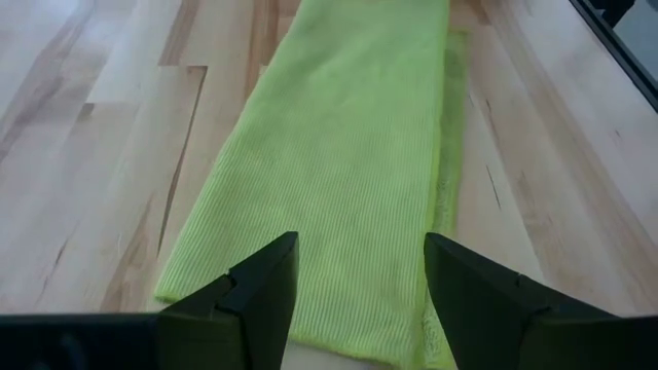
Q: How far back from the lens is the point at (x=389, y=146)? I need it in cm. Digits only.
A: 23.6
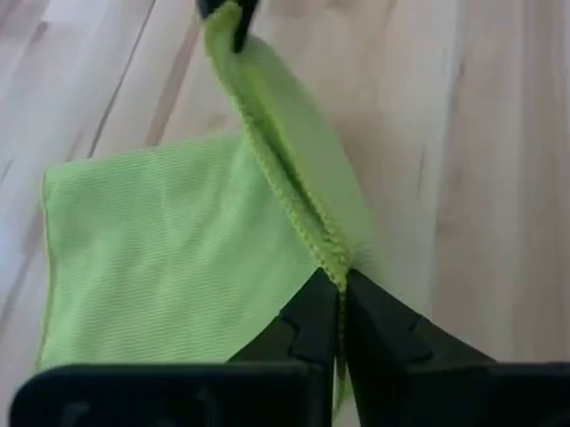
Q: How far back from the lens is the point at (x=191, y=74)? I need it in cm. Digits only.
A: 25.7
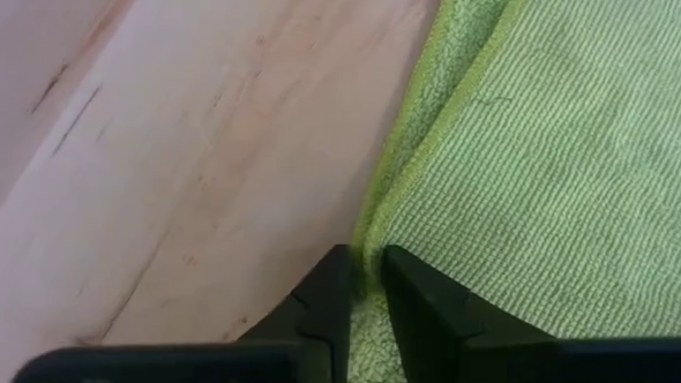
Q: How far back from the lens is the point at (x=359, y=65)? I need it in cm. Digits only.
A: 12.9
